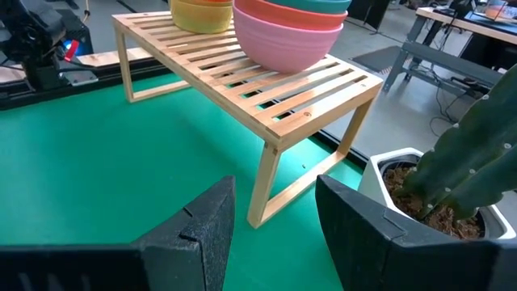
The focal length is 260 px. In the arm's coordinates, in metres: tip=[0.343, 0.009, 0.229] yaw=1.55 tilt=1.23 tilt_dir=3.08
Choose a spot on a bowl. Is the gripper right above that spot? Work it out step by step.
Bowl: at (286, 48)
Spot straight below the gripper: below the image
Gap right in the image: about 0.028 m
Gap up in the image: about 0.266 m
Image right, in the arm's axes = (cos(yaw), sin(yaw)) = (cos(1.55), sin(1.55)) = (0.021, 1.000)
Image up, in the arm's axes = (-sin(yaw), cos(yaw)) = (-1.000, 0.021)
Move = gap right * image right + gap up * image up = 0.028 * (0.021, 1.000) + 0.266 * (-1.000, 0.021) = (-0.265, 0.034) m
New position = tip + move = (0.343, 0.009) + (-0.265, 0.034) = (0.078, 0.043) m
Length of the move = sqrt((-0.265)^2 + 0.034^2) = 0.267 m
Lined up (within 0.02 m)? 0.267 >= 0.02, so no
